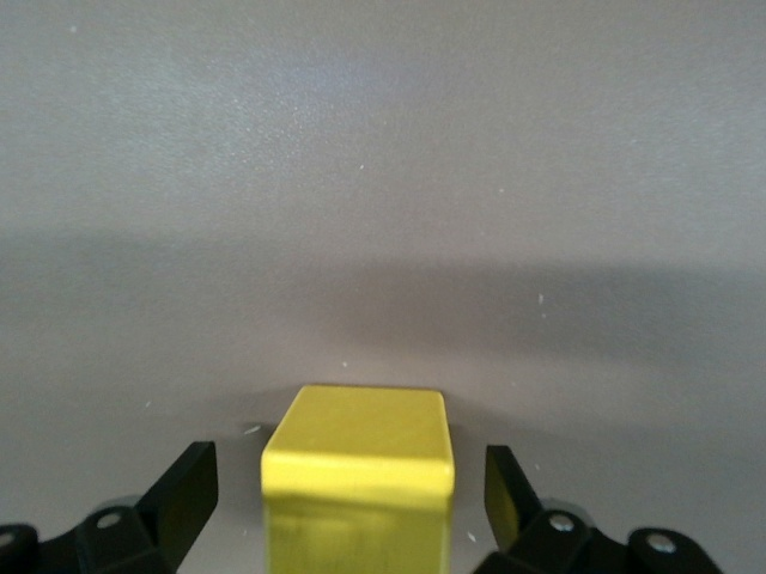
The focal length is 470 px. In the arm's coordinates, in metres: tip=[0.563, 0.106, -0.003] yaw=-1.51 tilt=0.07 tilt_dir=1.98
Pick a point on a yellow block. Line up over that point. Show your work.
Yellow block: pixel (359, 440)
Spot straight below the gripper: (355, 457)
Error right in the picture: about 0.007 m
Error up in the picture: about 0.025 m
Picture right, in the arm's axes = (cos(yaw), sin(yaw)) = (cos(-1.51), sin(-1.51)) = (0.061, -0.998)
Picture up, in the arm's axes = (-sin(yaw), cos(yaw)) = (0.998, 0.061)
Move = error right * picture right + error up * picture up = 0.007 * (0.061, -0.998) + 0.025 * (0.998, 0.061) = (0.025, -0.005) m
Goal = tip + move = (0.563, 0.106) + (0.025, -0.005) = (0.588, 0.101) m
Length of the move = sqrt(0.025^2 + (-0.005)^2) = 0.025 m
Lined up before the move (within 0.02 m)? 0.025 >= 0.02, so no
